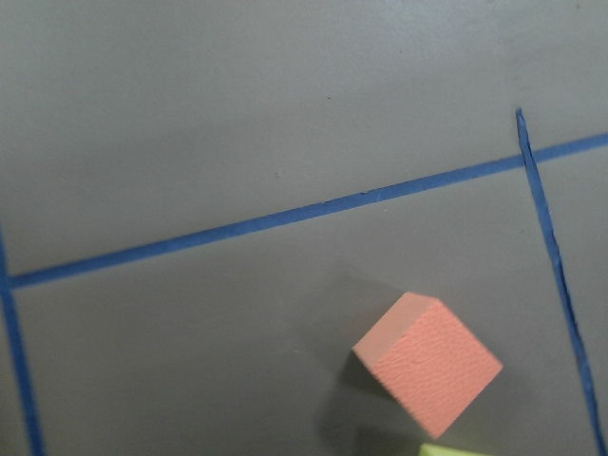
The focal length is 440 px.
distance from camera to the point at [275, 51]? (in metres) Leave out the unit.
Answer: 0.336
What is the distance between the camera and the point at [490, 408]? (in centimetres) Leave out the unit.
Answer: 33.3
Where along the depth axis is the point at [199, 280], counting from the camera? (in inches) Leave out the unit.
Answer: 12.7
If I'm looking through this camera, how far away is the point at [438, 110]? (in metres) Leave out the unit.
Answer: 0.344
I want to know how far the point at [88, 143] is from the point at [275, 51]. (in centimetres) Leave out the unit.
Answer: 15.4
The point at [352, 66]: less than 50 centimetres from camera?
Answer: Yes
